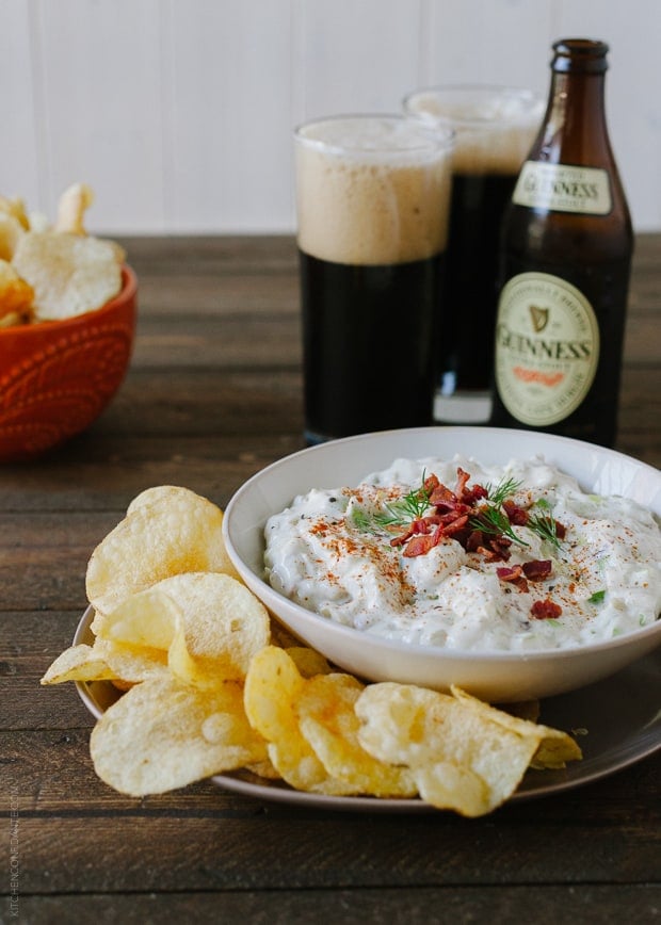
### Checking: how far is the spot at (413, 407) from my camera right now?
Its depth is about 98.8 cm.

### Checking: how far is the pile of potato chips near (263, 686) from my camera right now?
Its depth is about 68.5 cm.

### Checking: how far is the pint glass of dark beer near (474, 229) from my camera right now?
Its depth is about 100.4 cm.

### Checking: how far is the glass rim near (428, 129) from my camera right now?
Its depth is about 97.6 cm.

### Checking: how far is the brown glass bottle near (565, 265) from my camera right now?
Its depth is about 91.4 cm.

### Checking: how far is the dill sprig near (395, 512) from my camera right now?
Its depth is about 80.4 cm.

